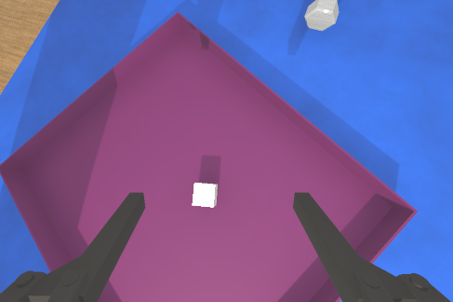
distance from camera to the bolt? 0.228 meters.
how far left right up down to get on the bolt Right by 0.122 meters, up by 0.138 meters.
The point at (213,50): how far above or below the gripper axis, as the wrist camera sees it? Up by 0.090 meters.
